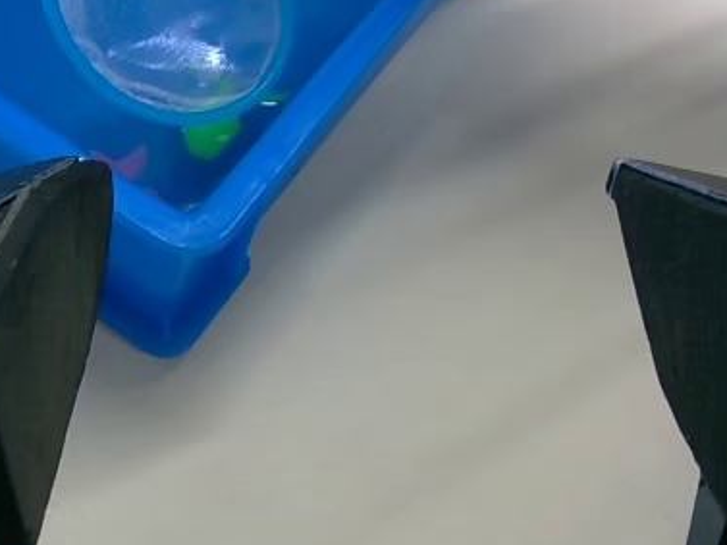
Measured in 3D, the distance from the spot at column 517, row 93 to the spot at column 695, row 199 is 27 centimetres.
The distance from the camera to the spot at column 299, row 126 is 20 centimetres.
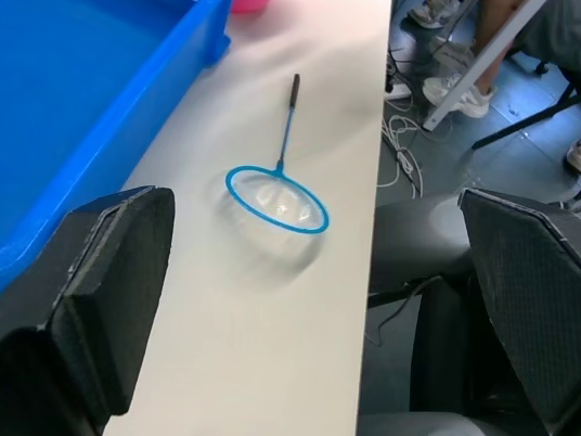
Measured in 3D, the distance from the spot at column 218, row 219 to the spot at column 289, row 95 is 14 centimetres.
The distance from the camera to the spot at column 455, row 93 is 130 centimetres.
